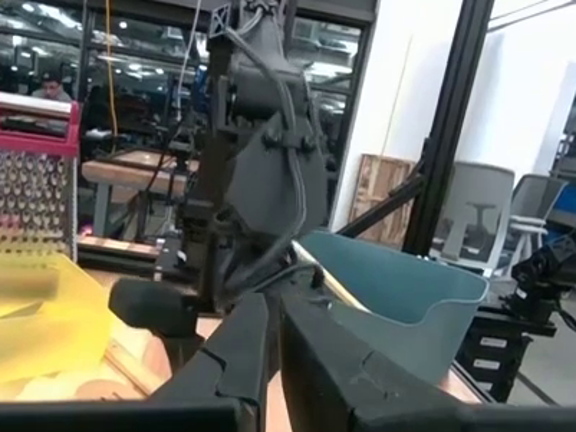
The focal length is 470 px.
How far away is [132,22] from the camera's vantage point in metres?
4.37

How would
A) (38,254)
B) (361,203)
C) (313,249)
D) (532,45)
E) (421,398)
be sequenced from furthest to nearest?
(361,203), (532,45), (313,249), (38,254), (421,398)

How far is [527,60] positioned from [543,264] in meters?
3.80

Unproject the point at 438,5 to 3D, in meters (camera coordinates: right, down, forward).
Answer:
(1.450, -2.056, 4.791)

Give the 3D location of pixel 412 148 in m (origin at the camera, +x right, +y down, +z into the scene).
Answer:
(1.282, -0.699, 5.062)

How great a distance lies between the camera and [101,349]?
1.513 ft

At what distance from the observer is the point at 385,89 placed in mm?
4962

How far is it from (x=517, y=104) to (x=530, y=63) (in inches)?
12.89

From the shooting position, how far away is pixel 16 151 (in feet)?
1.81

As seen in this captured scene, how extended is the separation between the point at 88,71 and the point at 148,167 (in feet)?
9.25

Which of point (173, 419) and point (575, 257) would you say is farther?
point (575, 257)

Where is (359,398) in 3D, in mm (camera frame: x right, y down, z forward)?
(9, 24, 62)

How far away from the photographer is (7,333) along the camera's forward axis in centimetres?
39.5

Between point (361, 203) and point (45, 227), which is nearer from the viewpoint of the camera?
point (45, 227)

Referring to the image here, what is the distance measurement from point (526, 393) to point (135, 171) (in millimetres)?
2369

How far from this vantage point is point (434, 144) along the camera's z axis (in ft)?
2.57

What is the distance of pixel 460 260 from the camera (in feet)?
10.47

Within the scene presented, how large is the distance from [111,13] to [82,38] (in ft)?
1.19

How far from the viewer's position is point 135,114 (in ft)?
14.53

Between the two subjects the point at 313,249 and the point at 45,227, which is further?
the point at 313,249

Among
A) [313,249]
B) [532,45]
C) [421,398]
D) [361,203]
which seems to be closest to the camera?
[421,398]

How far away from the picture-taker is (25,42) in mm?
4216

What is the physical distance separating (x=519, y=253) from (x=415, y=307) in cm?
289.6
